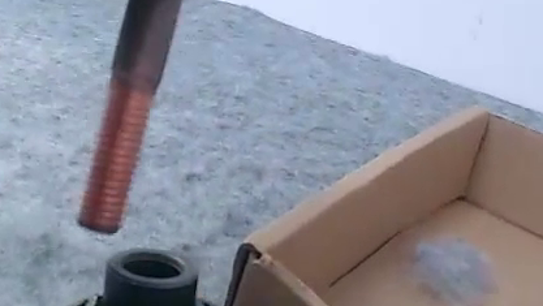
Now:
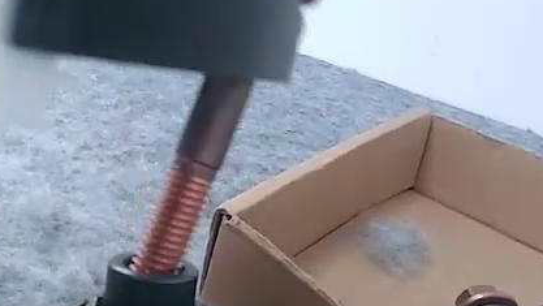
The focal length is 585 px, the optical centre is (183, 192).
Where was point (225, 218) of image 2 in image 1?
[253, 256]
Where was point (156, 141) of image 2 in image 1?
[167, 141]
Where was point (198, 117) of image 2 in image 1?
moved
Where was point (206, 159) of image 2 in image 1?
moved
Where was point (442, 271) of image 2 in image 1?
[506, 304]
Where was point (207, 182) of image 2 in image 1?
moved
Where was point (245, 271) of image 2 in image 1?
out of view
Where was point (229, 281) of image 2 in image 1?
out of view
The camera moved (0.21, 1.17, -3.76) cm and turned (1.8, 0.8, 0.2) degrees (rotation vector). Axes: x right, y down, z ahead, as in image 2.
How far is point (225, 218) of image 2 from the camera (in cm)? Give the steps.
Same point in image 1: (253, 256)
Lens distortion: small
Without the rotation = (253, 256) rotated by (-1.8, -0.8, -0.2) degrees = (245, 274)
Shift in y = 274 - 218 = 56 px
Pixels from centre = 274 - 192 = 82 px
Depth = (focal length · move down - pixels from centre · move ahead) / shift = (585 · 1.17 - 82 · (-3.76)) / 56 = (684.45 - (-308.32)) / 56 = 992.77 / 56 = 17.7 cm
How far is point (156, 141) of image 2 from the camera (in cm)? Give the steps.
Same point in image 1: (167, 141)
Lens distortion: small
Without the rotation = (167, 141) rotated by (-1.8, -0.8, -0.2) degrees = (159, 160)
Shift in y = 160 - 141 = 19 px
Pixels from centre = 160 - 192 = -32 px
Depth = (focal length · move down - pixels from centre · move ahead) / shift = (585 · 1.17 - (-32) · (-3.76)) / 19 = (684.45 - 120.32) / 19 = 564.13 / 19 = 29.7 cm
